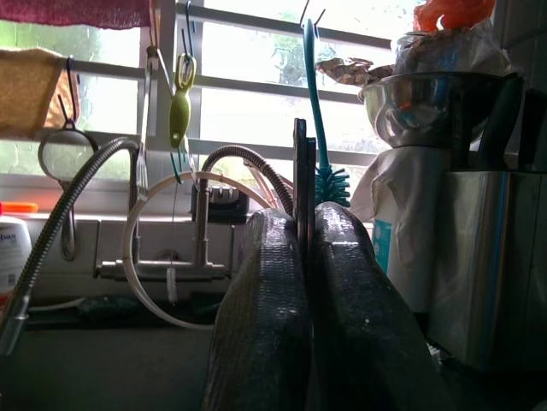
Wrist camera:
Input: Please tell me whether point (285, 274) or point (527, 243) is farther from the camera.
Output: point (527, 243)
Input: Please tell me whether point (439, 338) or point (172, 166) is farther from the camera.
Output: point (172, 166)
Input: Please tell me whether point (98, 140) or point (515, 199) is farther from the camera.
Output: point (98, 140)
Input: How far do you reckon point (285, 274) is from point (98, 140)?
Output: 52.8 centimetres
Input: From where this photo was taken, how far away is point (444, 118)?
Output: 44.6 centimetres
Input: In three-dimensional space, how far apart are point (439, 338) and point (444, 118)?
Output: 28.0 centimetres
